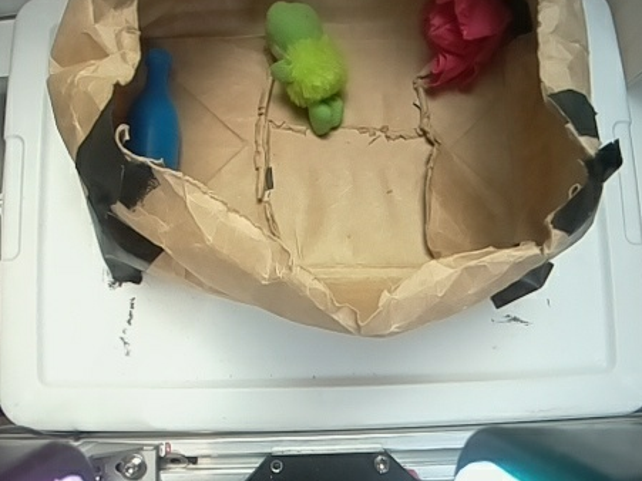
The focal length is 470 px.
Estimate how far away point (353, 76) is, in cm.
30.0
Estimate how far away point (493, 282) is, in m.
0.173
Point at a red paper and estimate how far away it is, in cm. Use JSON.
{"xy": [467, 17], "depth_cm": 24.8}
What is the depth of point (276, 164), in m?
0.294
